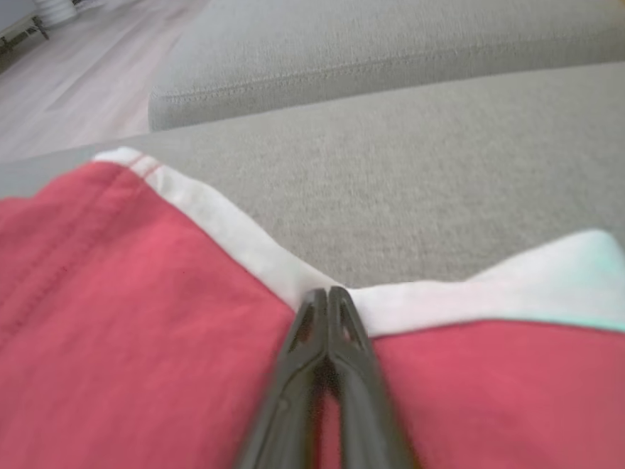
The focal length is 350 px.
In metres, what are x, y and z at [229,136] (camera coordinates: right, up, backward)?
(-0.050, 0.059, -0.219)

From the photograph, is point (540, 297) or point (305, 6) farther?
point (305, 6)

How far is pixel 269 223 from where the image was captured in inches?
5.70

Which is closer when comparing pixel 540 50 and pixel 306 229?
pixel 306 229

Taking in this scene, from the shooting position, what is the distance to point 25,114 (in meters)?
1.497

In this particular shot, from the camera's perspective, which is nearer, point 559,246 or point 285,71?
point 559,246

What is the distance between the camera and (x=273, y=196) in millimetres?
158

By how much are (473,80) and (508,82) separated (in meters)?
0.024

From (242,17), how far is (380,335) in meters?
0.469

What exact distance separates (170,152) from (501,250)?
0.187 meters

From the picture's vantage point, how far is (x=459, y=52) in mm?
344

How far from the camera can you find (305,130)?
0.205m

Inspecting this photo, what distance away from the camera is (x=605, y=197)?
4.87 inches

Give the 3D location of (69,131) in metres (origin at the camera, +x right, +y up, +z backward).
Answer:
(-0.851, 0.359, -1.275)

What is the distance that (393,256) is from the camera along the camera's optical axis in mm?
120

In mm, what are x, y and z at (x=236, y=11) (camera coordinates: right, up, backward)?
(-97, 283, -473)

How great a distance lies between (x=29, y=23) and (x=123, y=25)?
0.946m

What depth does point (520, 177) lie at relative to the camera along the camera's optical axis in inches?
5.48

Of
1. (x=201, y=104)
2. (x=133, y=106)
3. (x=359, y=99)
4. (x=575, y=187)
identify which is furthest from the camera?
(x=133, y=106)

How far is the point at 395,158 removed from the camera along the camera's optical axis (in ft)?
0.539

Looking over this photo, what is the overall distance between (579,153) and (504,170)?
0.034 m

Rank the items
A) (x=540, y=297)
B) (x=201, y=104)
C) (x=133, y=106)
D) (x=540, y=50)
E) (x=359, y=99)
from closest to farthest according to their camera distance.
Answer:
1. (x=540, y=297)
2. (x=359, y=99)
3. (x=540, y=50)
4. (x=201, y=104)
5. (x=133, y=106)

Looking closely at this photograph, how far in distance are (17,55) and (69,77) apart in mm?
997
